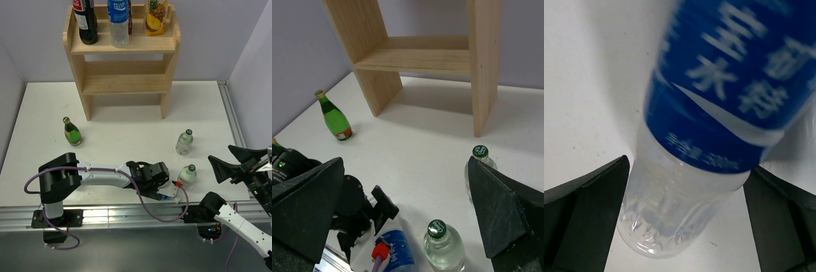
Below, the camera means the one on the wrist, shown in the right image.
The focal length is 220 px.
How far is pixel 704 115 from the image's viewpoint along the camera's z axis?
11.8cm

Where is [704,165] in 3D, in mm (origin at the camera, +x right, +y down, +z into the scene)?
(15, 18, 134)

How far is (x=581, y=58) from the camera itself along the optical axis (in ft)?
0.555

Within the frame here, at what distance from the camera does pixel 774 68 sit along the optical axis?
0.100 meters

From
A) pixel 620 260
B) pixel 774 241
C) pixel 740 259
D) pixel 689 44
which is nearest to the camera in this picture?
pixel 774 241

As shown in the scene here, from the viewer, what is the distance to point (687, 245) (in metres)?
0.227

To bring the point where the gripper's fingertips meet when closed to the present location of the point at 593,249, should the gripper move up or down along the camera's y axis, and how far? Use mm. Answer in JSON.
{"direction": "down", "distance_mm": 33}

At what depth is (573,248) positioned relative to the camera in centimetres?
8.7

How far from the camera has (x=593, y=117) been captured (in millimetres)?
195

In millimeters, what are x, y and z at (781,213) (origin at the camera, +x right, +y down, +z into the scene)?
(39, 30, 83)

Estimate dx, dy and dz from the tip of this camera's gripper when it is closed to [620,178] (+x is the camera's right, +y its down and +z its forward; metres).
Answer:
(-0.040, 0.007, -0.011)

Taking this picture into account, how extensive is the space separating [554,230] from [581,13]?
13.6 cm

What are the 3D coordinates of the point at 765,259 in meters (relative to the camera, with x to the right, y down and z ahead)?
(0.040, 0.059, 0.101)

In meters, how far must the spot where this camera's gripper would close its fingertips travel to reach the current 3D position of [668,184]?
0.024

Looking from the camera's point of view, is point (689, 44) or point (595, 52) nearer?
point (689, 44)

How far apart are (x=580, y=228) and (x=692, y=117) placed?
7.4 centimetres

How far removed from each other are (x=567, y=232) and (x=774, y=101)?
0.352 ft

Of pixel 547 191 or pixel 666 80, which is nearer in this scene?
pixel 547 191

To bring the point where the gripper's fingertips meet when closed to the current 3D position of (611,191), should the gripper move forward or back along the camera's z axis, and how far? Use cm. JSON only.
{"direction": "back", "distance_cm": 2.5}

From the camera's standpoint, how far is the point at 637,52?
14.6cm

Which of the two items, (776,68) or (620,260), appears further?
(620,260)

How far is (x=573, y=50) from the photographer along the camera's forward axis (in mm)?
168

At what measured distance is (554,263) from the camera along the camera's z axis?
0.078 m

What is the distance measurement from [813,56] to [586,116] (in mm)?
176

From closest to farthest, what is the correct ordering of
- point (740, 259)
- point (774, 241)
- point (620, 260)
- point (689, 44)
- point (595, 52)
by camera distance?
1. point (774, 241)
2. point (689, 44)
3. point (595, 52)
4. point (740, 259)
5. point (620, 260)

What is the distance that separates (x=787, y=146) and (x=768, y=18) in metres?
0.075

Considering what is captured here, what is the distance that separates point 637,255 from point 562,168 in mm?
146
